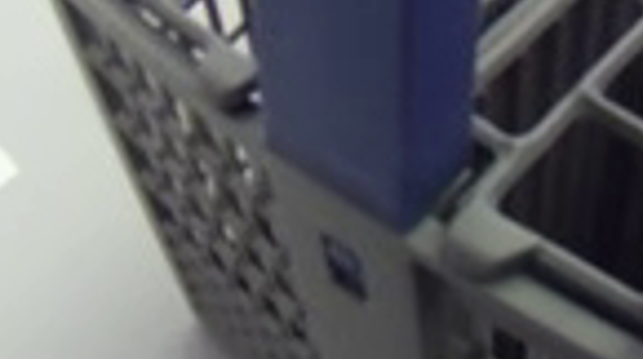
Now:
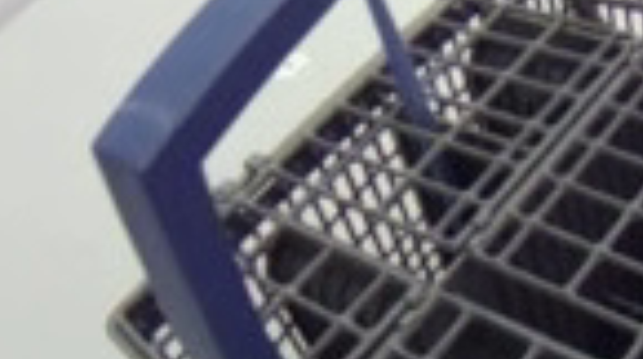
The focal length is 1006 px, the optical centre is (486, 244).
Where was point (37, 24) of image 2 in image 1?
out of view
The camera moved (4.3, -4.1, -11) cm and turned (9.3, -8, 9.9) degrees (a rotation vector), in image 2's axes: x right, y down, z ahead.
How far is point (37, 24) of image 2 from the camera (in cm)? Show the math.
Same point in image 1: out of view, so can't triangulate
Estimated depth ≈ 61.7 cm
